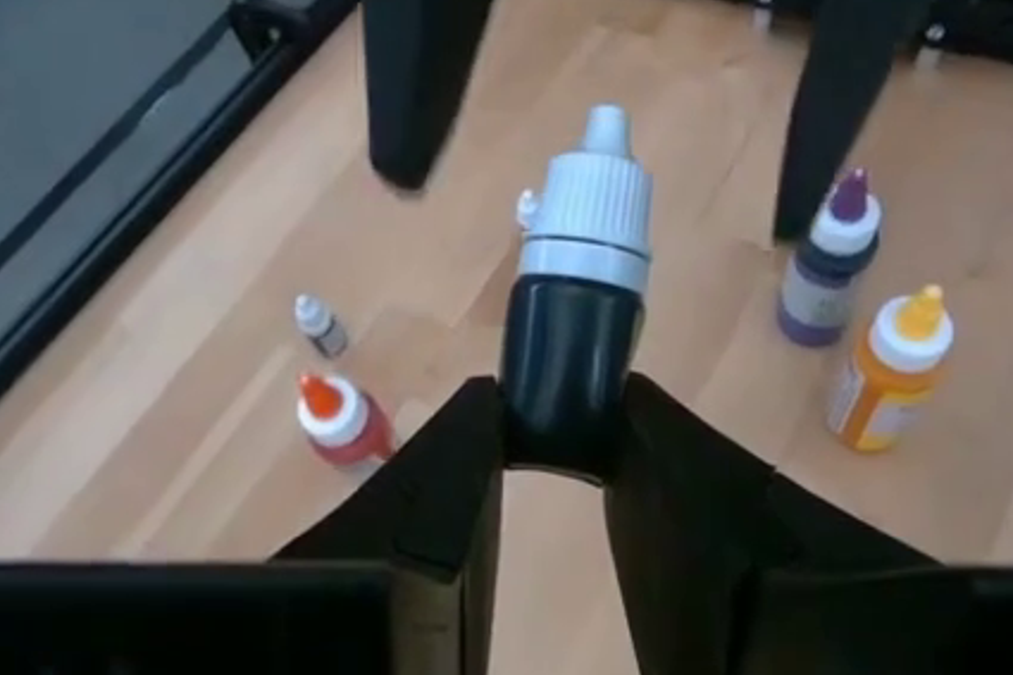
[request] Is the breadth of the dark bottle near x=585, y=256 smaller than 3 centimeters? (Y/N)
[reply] Y
